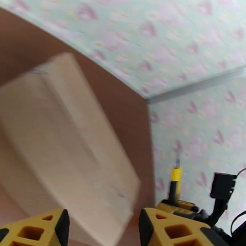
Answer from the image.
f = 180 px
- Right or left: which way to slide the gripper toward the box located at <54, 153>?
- left
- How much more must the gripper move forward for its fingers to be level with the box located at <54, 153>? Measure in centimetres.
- 8.4 cm
